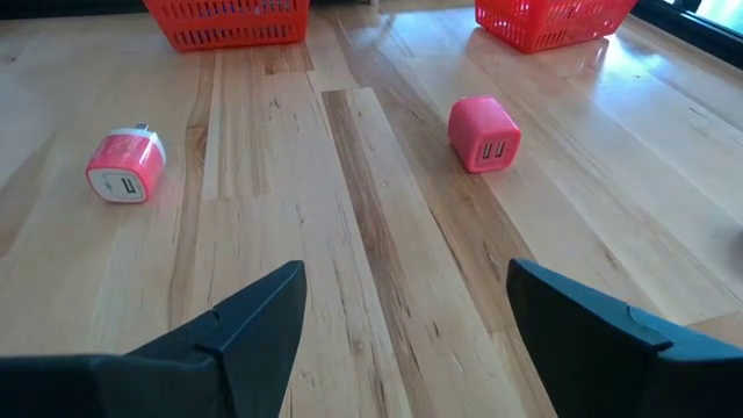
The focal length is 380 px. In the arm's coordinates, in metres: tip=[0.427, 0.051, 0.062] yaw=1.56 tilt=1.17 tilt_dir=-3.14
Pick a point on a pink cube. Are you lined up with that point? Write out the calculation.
Pink cube: pixel (484, 132)
Where the gripper would land if lowered vertically: (409, 374)
Gap right in the picture ≈ 0.051 m
Gap up in the picture ≈ 0.129 m
Picture right, in the arm's axes = (cos(yaw), sin(yaw)) = (cos(1.56), sin(1.56)) = (0.011, 1.000)
Picture up, in the arm's axes = (-sin(yaw), cos(yaw)) = (-1.000, 0.011)
Move = gap right × picture right + gap up × picture up = 0.051 × (0.011, 1.000) + 0.129 × (-1.000, 0.011) = (-0.128, 0.052) m
Goal = tip + move = (0.427, 0.051) + (-0.128, 0.052) = (0.299, 0.103) m
Length of the move = √((-0.128)² + 0.052²) = 0.138 m
Lined up (within 0.02 m)? 0.138 ≥ 0.02, so no
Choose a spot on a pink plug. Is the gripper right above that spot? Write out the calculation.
Pink plug: pixel (123, 166)
Where the gripper would land if lowered vertically: (409, 374)
Gap right in the picture ≈ -0.151 m
Gap up in the picture ≈ 0.095 m
Picture right, in the arm's axes = (cos(yaw), sin(yaw)) = (cos(1.56), sin(1.56)) = (0.011, 1.000)
Picture up, in the arm's axes = (-sin(yaw), cos(yaw)) = (-1.000, 0.011)
Move = gap right × picture right + gap up × picture up = -0.151 × (0.011, 1.000) + 0.095 × (-1.000, 0.011) = (-0.097, -0.150) m
Goal = tip + move = (0.427, 0.051) + (-0.097, -0.150) = (0.330, -0.099) m
Length of the move = √((-0.097)² + (-0.150)²) = 0.179 m
Lined up (within 0.02 m)? 0.179 ≥ 0.02, so no
